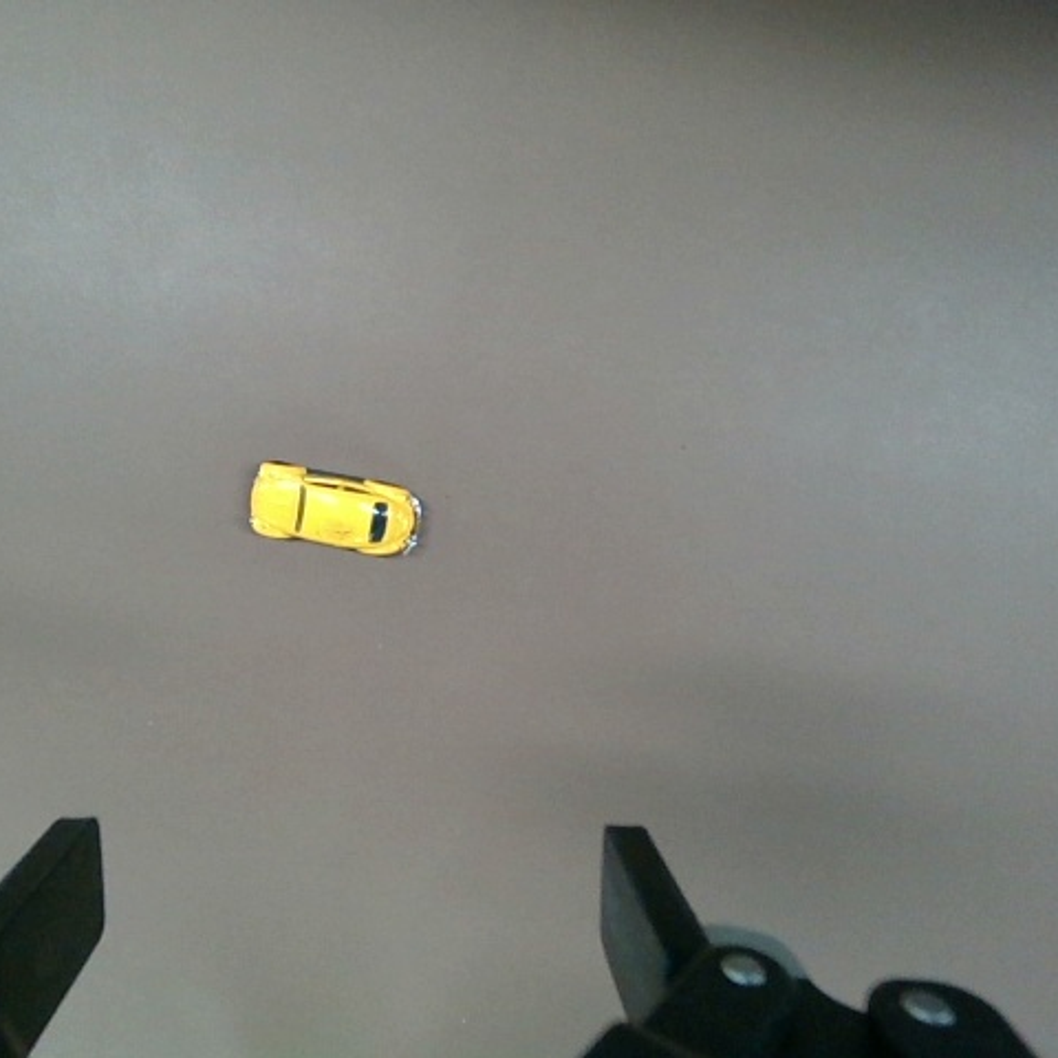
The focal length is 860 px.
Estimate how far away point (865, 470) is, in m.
0.540
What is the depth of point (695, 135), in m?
0.521
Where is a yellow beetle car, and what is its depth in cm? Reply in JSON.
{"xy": [338, 505], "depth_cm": 52.9}
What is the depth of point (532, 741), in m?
0.577
